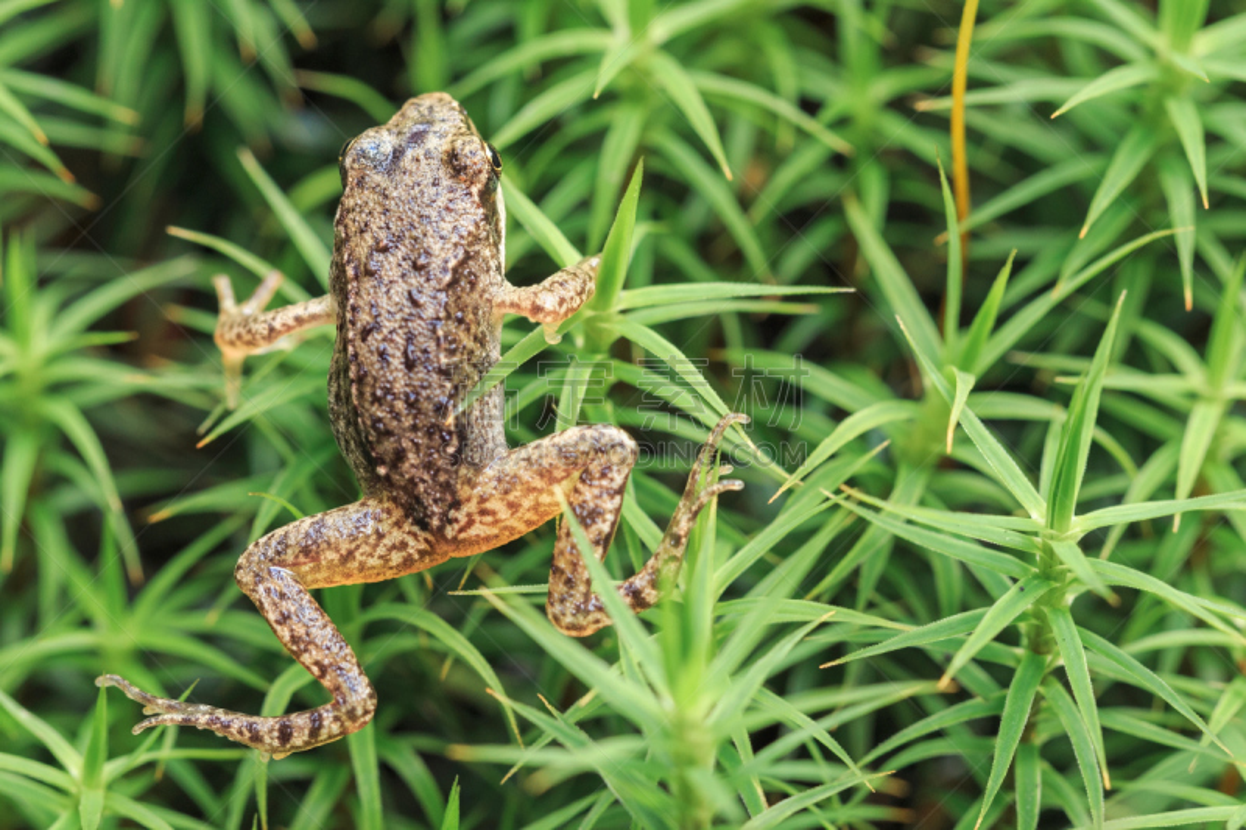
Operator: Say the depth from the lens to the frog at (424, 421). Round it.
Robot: Approx. 5 centimeters
